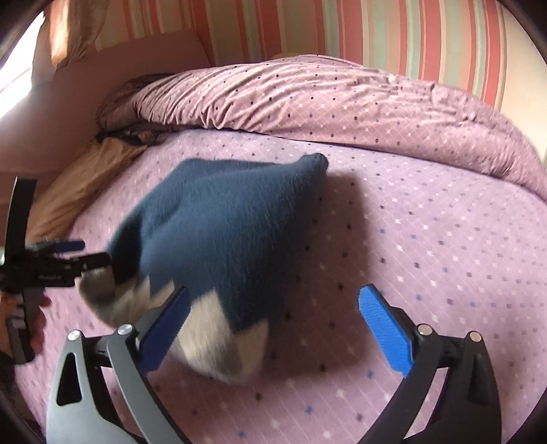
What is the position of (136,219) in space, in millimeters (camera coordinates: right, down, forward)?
(-183, -7, 239)

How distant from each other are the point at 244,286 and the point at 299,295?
107mm

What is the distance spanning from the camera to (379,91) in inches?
16.94

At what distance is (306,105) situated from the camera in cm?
44.0

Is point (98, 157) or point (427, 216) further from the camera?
point (98, 157)

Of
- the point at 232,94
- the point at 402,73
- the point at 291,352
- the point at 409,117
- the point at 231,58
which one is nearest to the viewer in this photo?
the point at 291,352

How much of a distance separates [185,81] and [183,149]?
27.3 cm

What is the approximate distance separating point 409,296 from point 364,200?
177 millimetres

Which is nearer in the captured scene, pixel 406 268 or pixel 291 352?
pixel 291 352

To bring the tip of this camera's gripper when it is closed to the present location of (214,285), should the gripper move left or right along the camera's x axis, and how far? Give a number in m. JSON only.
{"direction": "left", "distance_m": 0.047}

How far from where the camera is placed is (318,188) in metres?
0.294

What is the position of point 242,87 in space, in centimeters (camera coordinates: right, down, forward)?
(-8.7, -37.4, 48.3)

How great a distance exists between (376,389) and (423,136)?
50.8 centimetres

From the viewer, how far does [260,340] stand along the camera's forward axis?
0.145m

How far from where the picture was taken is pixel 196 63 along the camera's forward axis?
3.619 feet

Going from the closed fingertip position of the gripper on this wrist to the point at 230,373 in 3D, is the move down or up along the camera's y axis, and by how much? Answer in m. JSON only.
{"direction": "down", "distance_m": 0.064}

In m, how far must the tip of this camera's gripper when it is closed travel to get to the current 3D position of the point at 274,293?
0.051

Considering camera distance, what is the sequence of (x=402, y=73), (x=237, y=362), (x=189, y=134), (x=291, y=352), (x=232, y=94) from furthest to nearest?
(x=402, y=73) → (x=189, y=134) → (x=232, y=94) → (x=291, y=352) → (x=237, y=362)

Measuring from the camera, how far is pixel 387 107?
0.397m

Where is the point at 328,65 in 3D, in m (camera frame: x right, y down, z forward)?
(0.162, -0.474, 0.480)

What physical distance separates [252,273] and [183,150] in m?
0.493

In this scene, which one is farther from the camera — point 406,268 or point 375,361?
point 406,268

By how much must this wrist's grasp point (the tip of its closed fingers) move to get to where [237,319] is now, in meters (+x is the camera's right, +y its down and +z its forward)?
(-0.027, 0.031, 0.008)

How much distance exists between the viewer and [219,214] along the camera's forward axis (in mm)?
213

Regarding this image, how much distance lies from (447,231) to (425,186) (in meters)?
0.117

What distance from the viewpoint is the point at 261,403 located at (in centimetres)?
15.3

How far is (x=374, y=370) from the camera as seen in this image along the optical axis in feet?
0.530
